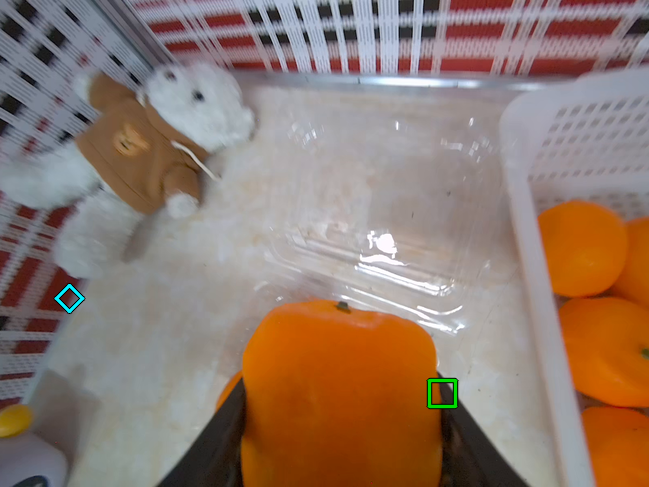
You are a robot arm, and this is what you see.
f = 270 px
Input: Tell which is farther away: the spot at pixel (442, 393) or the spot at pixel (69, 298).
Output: the spot at pixel (69, 298)
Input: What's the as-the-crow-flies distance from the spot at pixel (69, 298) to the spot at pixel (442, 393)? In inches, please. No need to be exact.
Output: 21 in
